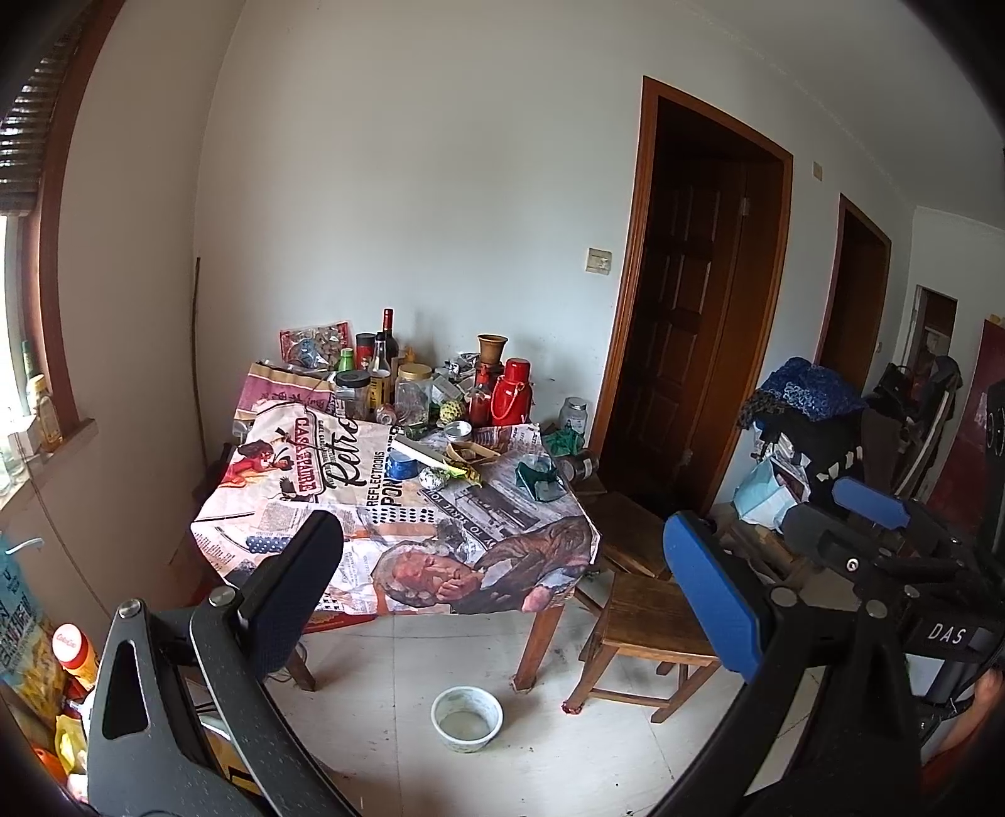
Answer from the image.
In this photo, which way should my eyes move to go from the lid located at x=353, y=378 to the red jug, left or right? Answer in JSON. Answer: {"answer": "right"}
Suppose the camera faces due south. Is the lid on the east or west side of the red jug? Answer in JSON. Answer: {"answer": "east"}
